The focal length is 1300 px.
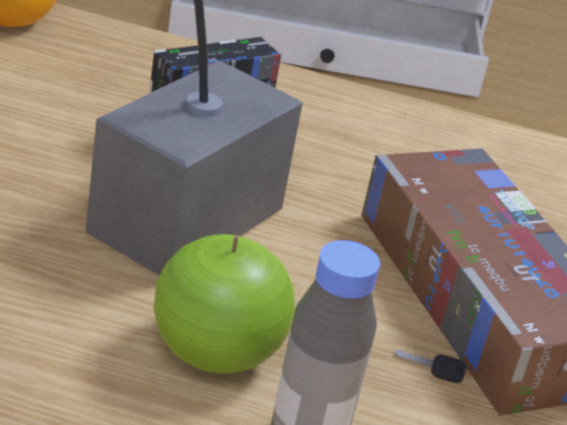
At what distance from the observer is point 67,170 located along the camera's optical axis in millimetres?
888

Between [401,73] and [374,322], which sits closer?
[374,322]

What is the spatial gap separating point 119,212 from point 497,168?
26.1 centimetres

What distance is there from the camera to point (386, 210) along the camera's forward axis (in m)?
0.863

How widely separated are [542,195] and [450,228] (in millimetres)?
178

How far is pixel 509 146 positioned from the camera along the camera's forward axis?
1017 millimetres

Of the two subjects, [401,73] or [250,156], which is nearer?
[250,156]

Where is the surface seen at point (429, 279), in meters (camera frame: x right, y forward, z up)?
(0.092, 0.815, -0.042)

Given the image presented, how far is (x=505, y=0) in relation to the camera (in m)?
2.819

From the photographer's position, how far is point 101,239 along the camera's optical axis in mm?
823

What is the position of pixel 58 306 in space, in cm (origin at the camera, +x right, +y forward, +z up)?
(-13.2, 76.7, -5.5)

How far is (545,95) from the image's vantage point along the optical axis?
2.469m

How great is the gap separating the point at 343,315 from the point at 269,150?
8.57 inches

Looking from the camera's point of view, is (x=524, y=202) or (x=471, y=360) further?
(x=524, y=202)

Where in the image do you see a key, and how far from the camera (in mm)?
(439, 366), 773 mm

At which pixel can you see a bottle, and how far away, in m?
(330,340), 0.642 m

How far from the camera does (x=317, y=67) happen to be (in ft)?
7.820

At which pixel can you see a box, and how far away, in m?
(499,281), 0.772 m

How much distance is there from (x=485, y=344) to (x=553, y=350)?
43 millimetres

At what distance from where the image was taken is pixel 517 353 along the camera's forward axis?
28.55 inches
